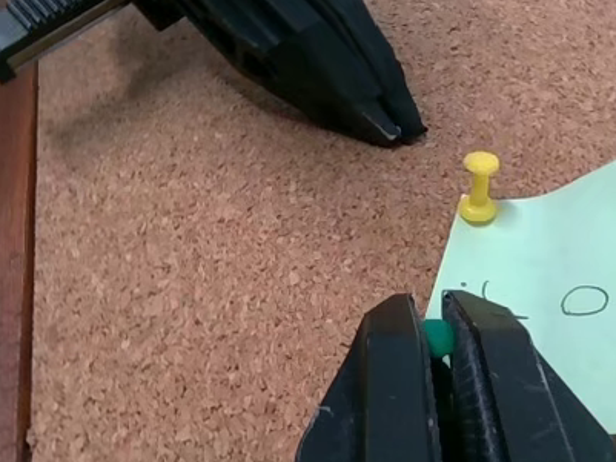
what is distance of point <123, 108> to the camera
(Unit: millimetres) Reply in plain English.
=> About 179 millimetres from the camera.
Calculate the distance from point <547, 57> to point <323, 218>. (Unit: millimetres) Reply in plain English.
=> Around 77 millimetres, point to point.
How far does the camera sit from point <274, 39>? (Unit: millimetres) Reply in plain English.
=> Close to 137 millimetres.
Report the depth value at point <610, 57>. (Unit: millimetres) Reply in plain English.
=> Roughly 149 millimetres.
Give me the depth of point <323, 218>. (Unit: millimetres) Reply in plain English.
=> Depth: 131 millimetres.
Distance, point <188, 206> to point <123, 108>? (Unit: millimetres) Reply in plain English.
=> 53 millimetres or so.
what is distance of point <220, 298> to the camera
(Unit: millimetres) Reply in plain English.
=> That's 122 millimetres.
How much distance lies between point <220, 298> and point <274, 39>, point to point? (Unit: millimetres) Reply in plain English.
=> Roughly 59 millimetres.
